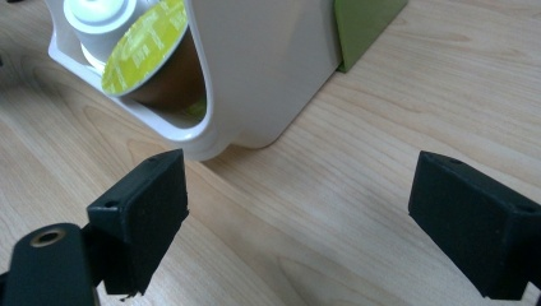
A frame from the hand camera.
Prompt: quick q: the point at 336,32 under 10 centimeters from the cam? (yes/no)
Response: No.

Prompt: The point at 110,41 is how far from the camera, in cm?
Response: Roughly 14.4 centimeters.

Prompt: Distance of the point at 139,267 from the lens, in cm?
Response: Roughly 6.2 centimeters.

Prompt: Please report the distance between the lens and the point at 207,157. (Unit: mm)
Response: Roughly 131 millimeters.

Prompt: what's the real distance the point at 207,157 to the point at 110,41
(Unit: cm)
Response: Roughly 8.2 centimeters.

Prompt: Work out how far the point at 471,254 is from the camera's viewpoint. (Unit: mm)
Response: Roughly 66 millimeters.

